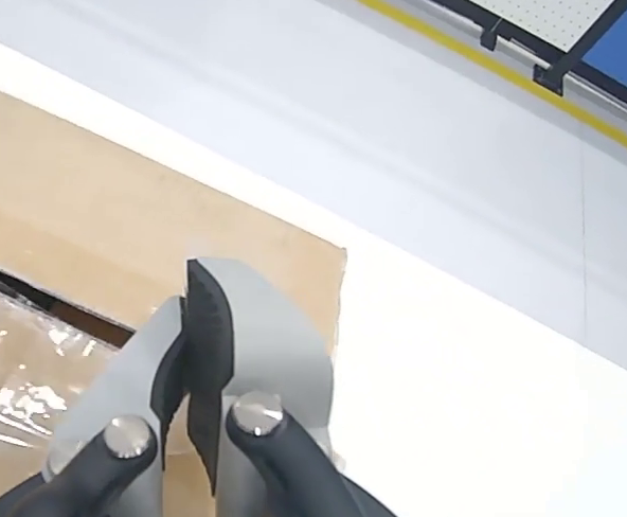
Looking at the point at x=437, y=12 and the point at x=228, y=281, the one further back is the point at x=437, y=12.
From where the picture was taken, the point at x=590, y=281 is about 1.73 metres away.
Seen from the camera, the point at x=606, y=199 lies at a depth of 2.04 metres.
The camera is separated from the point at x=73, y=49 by 1.32 metres.
